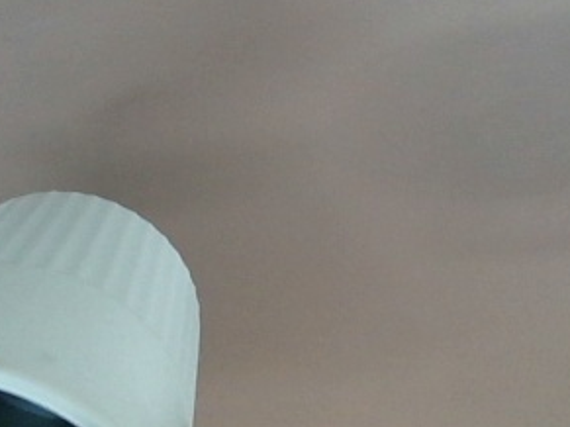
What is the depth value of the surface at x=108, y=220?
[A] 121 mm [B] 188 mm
B
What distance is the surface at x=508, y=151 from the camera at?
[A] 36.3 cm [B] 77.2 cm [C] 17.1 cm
A
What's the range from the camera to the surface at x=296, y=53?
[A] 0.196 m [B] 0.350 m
B
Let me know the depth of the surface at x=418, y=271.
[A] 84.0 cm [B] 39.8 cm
B
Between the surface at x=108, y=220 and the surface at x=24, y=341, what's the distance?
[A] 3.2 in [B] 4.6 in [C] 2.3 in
C
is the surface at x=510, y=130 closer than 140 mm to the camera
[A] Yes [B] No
B
